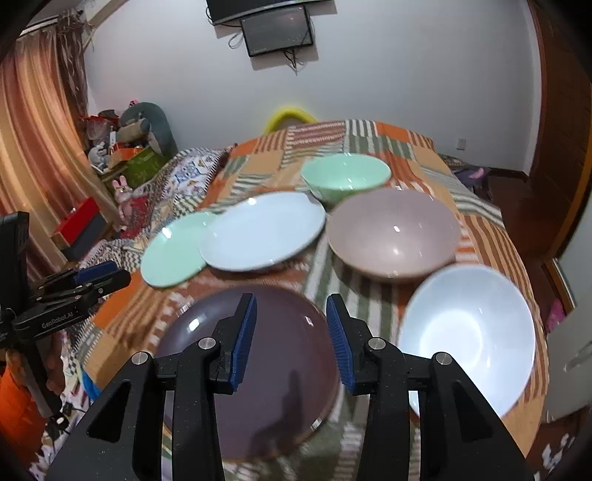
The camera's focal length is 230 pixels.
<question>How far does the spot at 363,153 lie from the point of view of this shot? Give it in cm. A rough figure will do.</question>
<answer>It's roughly 54 centimeters from the lens.</answer>
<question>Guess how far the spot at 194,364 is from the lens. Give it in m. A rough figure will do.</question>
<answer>It's 0.06 meters away.</answer>
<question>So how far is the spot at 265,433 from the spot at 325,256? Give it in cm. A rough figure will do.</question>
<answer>21 centimeters</answer>
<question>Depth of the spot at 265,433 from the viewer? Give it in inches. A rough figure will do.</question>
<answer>Roughly 6 inches.</answer>
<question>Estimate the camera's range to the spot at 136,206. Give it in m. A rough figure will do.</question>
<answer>0.83 meters or so.</answer>
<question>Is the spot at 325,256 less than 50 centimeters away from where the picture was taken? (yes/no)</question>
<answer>Yes.</answer>
